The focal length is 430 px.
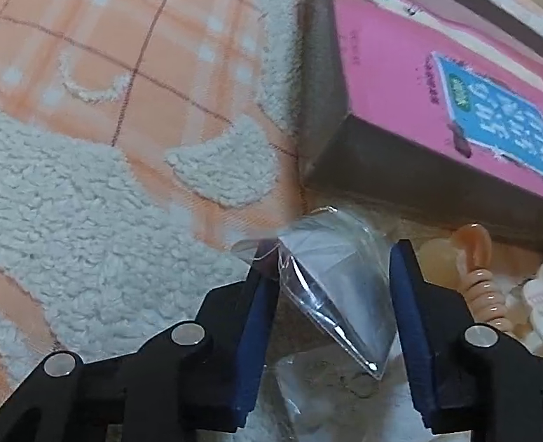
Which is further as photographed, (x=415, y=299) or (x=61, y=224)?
(x=61, y=224)

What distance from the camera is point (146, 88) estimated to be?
6.11 inches

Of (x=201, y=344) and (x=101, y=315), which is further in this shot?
(x=101, y=315)

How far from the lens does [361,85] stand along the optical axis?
212 mm

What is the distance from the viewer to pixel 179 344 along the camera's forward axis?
0.261 feet

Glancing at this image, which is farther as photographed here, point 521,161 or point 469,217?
point 521,161

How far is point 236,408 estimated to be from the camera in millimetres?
70

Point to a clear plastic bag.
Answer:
[340,300]

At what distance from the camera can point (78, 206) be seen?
12.0 cm

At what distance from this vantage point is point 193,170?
0.148 metres

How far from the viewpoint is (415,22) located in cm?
28.4

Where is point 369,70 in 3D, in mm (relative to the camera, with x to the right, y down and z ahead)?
(53, -82, 222)

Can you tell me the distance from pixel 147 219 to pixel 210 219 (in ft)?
0.070

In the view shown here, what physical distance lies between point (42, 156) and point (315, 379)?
10.4 cm

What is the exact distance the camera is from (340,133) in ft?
0.455

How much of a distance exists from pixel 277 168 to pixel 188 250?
5.4cm

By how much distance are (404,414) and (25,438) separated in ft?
0.323

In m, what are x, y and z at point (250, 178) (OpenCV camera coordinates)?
(-0.008, -0.015, 0.157)
